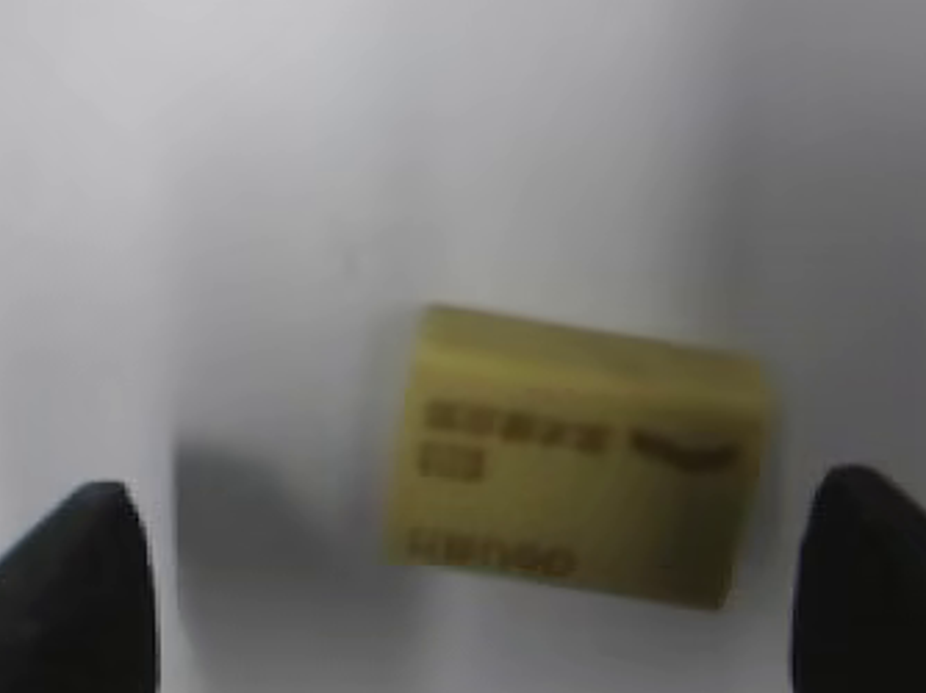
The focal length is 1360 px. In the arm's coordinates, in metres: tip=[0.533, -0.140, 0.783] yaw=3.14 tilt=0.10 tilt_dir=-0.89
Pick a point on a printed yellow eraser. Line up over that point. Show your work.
Printed yellow eraser: pixel (583, 453)
Where the gripper would land: (486, 576)
Gap right in the picture ≈ 0.008 m
Gap up in the picture ≈ 0.013 m
Picture right, in the arm's axes = (cos(yaw), sin(yaw)) = (cos(3.14), sin(3.14)) = (-1.000, 0.002)
Picture up, in the arm's axes = (-sin(yaw), cos(yaw)) = (-0.002, -1.000)
Move = gap right × picture right + gap up × picture up = 0.008 × (-1.000, 0.002) + 0.013 × (-0.002, -1.000) = (-0.008, -0.013) m
Goal = tip + move = (0.533, -0.140) + (-0.008, -0.013) = (0.525, -0.153) m
Distance to move = √((-0.008)² + (-0.013)²) = 0.015 m
Lined up before moving (within 0.02 m)? 0.015 < 0.02, so yes
